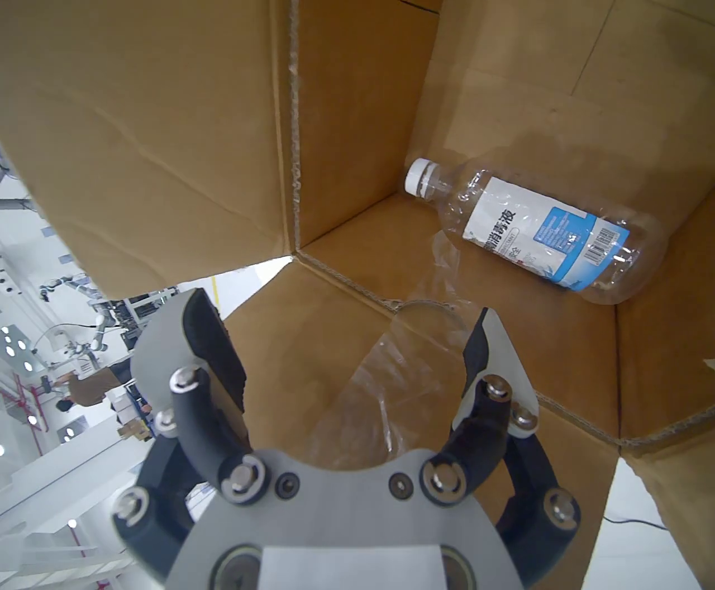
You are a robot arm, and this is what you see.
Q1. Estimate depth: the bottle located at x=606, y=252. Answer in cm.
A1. ~16 cm.

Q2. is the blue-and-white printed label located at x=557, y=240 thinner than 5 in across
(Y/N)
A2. Y.

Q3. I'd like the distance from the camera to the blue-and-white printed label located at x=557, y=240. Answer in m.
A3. ~0.18 m.

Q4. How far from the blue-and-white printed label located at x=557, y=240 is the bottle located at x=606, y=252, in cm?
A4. ~3 cm.

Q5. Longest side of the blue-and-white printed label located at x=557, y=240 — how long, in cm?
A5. ~10 cm.

